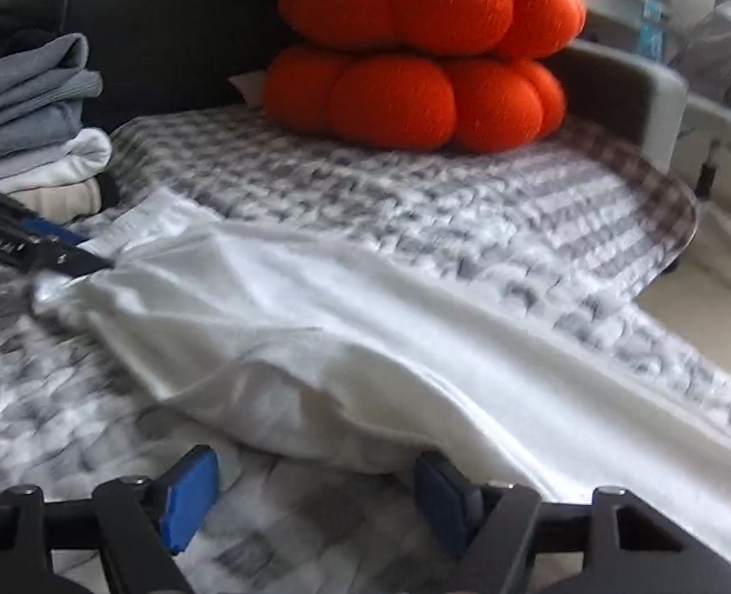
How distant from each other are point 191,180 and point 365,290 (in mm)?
251

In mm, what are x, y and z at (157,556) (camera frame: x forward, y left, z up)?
(62, 30, -38)

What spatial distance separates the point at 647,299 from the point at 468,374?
3.527ft

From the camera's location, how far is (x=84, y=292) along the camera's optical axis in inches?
9.65

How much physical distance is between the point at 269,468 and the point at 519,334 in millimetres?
122

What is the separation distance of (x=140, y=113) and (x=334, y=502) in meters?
0.622

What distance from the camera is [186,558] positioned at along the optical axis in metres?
0.129

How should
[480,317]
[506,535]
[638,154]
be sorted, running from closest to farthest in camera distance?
1. [506,535]
2. [480,317]
3. [638,154]

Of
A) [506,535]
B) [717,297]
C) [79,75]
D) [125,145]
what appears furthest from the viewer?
[717,297]

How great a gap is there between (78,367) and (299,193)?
0.243m

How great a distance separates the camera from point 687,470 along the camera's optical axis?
15.9 cm

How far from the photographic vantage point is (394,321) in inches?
8.65

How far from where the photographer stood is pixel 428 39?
1.516ft

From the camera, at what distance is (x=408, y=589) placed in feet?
0.408

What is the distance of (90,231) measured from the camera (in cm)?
35.8

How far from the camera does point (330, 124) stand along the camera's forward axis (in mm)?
512

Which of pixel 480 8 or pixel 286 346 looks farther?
pixel 480 8

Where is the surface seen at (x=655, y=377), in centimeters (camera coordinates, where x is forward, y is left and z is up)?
(21.5, -14.3, -3.6)

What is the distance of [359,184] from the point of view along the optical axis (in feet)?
1.304

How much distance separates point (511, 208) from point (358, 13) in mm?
249

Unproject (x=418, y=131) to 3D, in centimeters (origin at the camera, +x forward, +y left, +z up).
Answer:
(47.6, -5.3, 16.2)

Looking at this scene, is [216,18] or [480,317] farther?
[216,18]

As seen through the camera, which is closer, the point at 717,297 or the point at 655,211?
the point at 655,211
